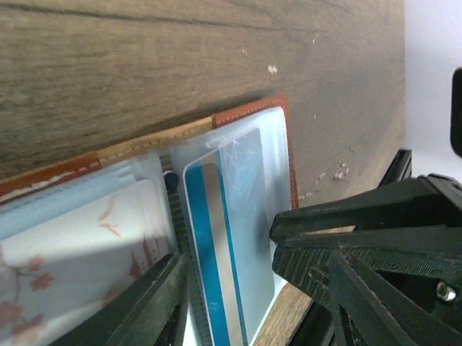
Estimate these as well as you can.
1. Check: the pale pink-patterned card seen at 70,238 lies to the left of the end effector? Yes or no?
yes
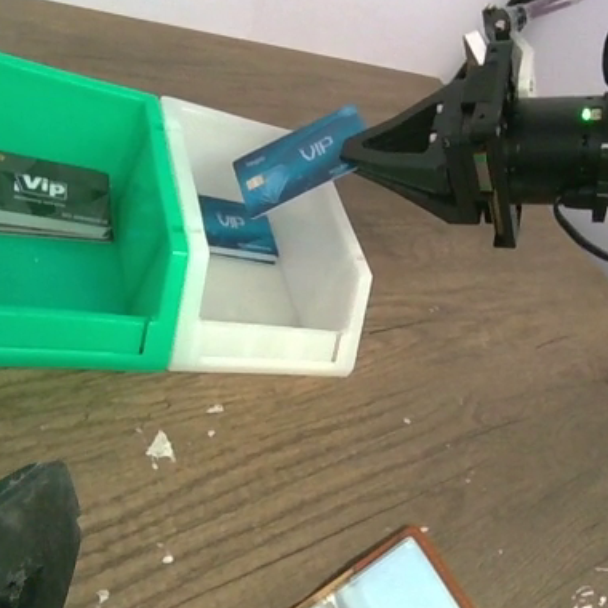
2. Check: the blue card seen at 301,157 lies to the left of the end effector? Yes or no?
yes
